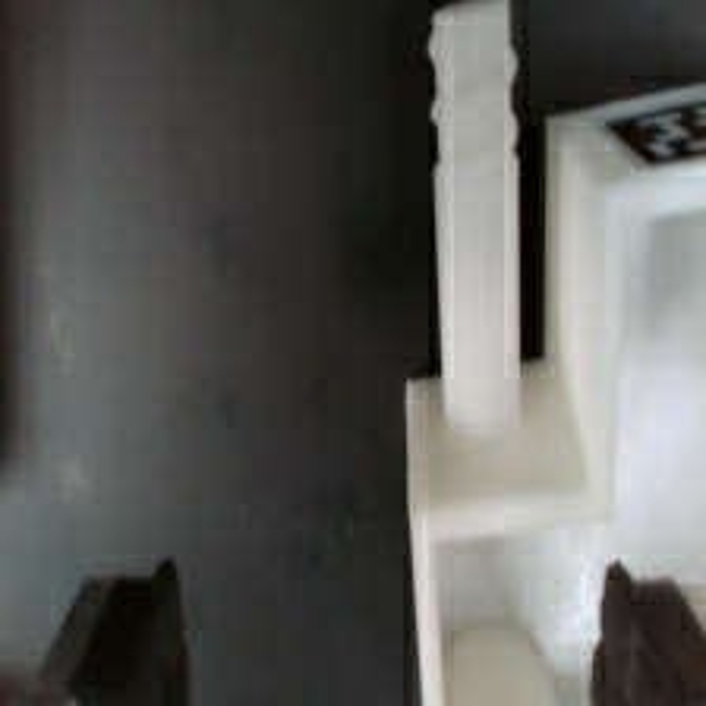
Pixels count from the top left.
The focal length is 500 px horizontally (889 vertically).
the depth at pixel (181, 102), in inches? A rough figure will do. 4 inches
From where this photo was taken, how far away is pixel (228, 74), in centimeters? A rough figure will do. 10 centimeters
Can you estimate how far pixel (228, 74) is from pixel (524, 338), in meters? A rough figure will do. 0.07 meters
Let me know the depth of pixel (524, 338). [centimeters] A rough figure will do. 11 centimeters
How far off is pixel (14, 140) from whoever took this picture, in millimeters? 110 millimeters
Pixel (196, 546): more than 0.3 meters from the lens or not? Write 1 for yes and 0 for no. 0
